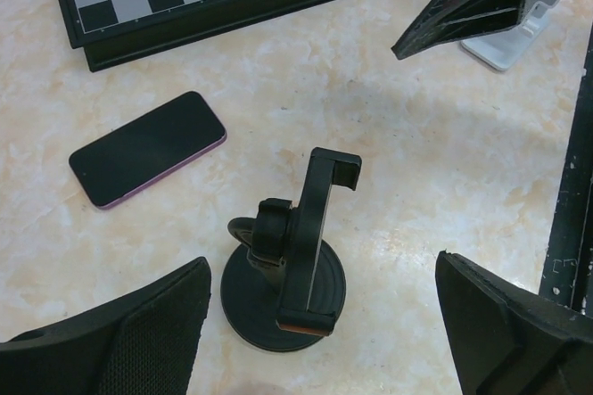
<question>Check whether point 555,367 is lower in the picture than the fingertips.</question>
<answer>Yes.</answer>
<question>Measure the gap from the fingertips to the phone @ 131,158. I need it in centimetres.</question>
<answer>Distance is 31.4 cm.</answer>
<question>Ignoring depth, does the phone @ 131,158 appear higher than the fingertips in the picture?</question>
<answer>Yes.</answer>
